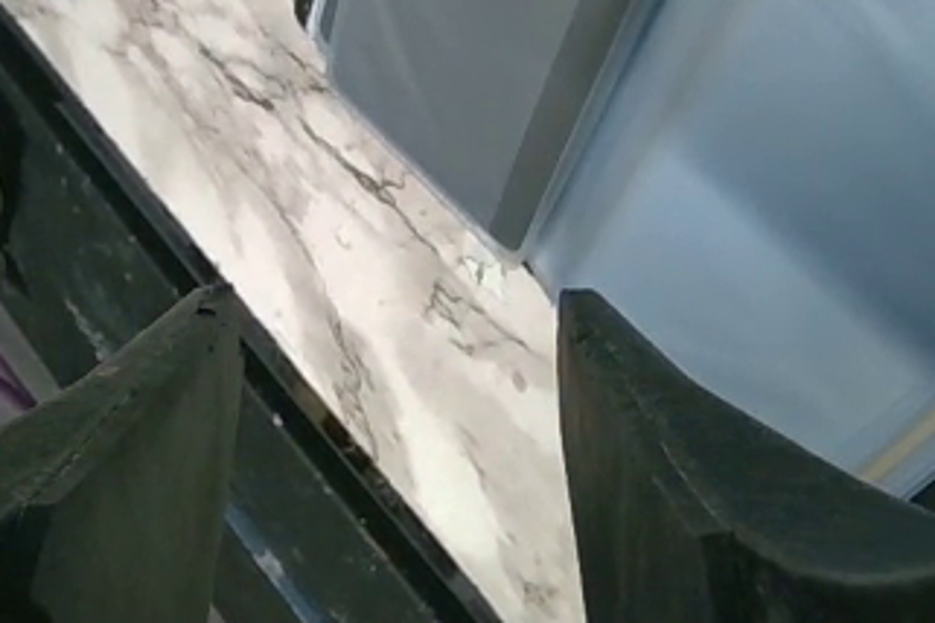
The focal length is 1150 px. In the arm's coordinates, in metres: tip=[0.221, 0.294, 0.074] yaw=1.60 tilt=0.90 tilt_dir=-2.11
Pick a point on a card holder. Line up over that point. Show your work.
Card holder: pixel (738, 74)
Spot straight below the gripper: (633, 192)
Error right in the picture: about 0.017 m
Error up in the picture: about 0.025 m
Picture right, in the arm's axes = (cos(yaw), sin(yaw)) = (cos(1.60), sin(1.60)) = (-0.029, 1.000)
Picture up, in the arm's axes = (-sin(yaw), cos(yaw)) = (-1.000, -0.029)
Move = error right * picture right + error up * picture up = 0.017 * (-0.029, 1.000) + 0.025 * (-1.000, -0.029) = (-0.025, 0.016) m
Target = tip + move = (0.221, 0.294) + (-0.025, 0.016) = (0.196, 0.310) m
Distance to move = sqrt((-0.025)^2 + 0.016^2) = 0.030 m
Lined up before the move (within 0.02 m)? 0.030 >= 0.02, so no
